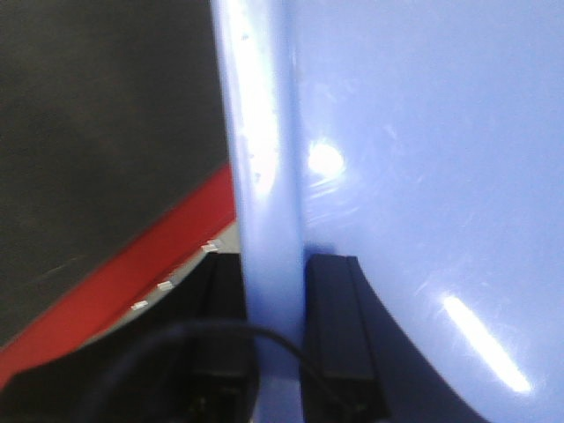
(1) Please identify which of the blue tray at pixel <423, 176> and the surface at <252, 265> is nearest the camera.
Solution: surface at <252, 265>
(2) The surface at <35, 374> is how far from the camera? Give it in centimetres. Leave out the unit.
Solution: 6.5
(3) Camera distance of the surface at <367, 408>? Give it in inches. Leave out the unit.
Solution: 2.6
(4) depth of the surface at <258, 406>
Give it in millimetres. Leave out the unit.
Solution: 99
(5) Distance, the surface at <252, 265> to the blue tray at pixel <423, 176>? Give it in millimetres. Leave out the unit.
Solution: 65
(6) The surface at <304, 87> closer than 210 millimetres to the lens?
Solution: Yes
